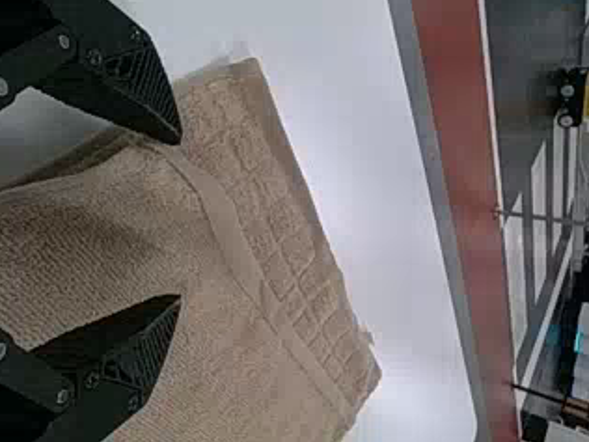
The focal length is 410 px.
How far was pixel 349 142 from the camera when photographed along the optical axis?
1.039 ft

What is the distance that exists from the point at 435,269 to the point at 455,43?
2.249 metres

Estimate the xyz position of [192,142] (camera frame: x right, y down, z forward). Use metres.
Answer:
(-0.053, -0.041, 0.218)

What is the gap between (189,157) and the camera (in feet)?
0.714

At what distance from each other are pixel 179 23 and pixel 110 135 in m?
0.066

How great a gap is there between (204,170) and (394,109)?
0.205 m

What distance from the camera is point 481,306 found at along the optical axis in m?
3.437

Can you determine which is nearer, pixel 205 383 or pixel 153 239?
pixel 153 239

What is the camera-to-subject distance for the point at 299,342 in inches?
12.04

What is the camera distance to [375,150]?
13.56 inches

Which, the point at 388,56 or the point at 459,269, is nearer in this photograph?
the point at 388,56

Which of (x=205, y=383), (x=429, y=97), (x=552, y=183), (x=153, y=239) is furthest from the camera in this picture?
(x=552, y=183)

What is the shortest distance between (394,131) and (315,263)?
148 mm

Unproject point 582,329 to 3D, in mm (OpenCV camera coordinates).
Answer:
(5221, 1971, 6855)

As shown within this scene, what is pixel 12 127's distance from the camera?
6.44 inches

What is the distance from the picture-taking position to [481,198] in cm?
298.4

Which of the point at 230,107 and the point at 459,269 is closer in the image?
the point at 230,107

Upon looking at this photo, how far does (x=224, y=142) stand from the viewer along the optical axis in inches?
9.13

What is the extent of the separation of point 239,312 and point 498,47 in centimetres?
323.7

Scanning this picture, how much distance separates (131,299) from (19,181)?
0.072 m

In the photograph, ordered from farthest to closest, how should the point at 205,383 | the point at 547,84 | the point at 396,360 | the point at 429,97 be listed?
the point at 547,84
the point at 429,97
the point at 396,360
the point at 205,383

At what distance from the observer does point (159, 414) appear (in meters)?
0.228

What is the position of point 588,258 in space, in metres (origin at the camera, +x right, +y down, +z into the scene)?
(5.847, 0.749, 7.519)
